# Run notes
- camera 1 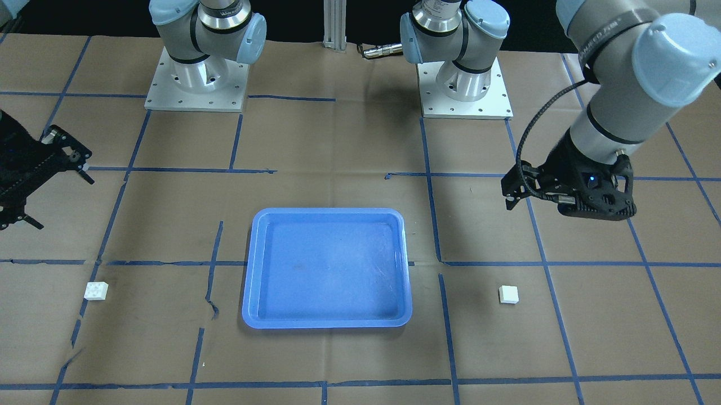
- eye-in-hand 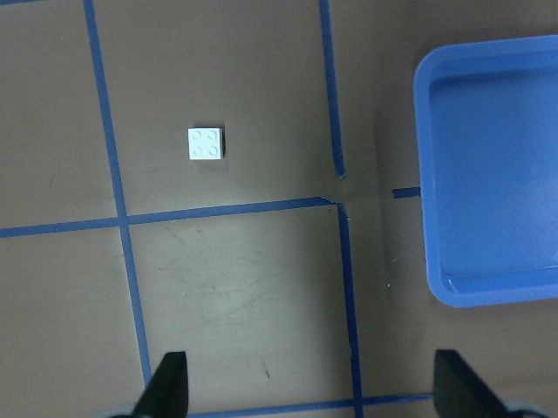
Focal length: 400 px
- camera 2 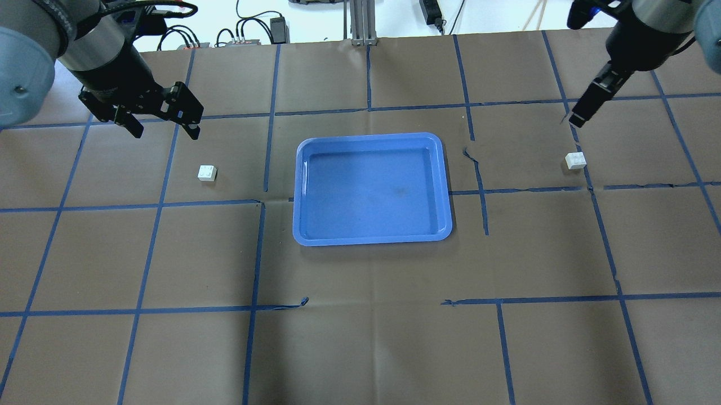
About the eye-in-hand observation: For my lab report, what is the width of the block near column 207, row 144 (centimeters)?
Roughly 4.1 cm.
